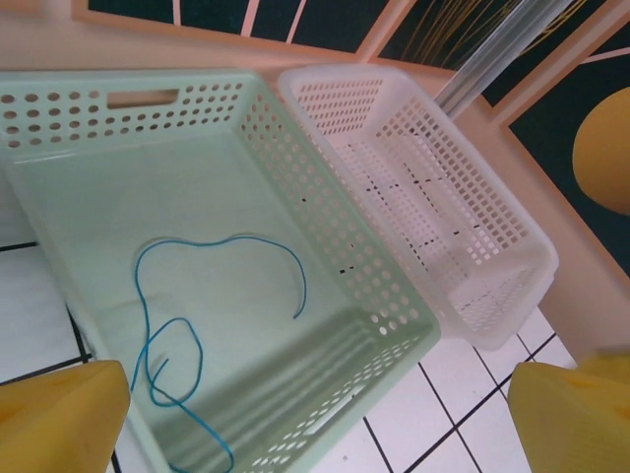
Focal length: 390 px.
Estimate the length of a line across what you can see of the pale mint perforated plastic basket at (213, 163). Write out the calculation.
True size ≈ 33.9 cm
Edges: (75, 72), (339, 438)
Apparent size = √((339 − 75)² + (438 − 72)²) = 451 px
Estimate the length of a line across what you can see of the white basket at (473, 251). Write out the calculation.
True size ≈ 35.6 cm
Edges: (344, 65), (521, 323)
Apparent size = √((521 − 344)² + (323 − 65)²) = 313 px
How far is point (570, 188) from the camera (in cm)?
59.7
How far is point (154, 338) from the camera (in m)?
0.31
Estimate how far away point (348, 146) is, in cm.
57.5
